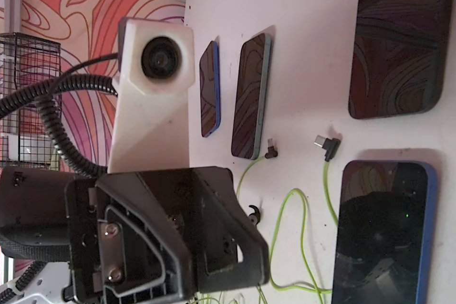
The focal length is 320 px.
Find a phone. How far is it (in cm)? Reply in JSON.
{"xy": [386, 225], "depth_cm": 23.6}
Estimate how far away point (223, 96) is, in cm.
53.7
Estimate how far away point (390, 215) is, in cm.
23.3
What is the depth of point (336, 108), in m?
0.297
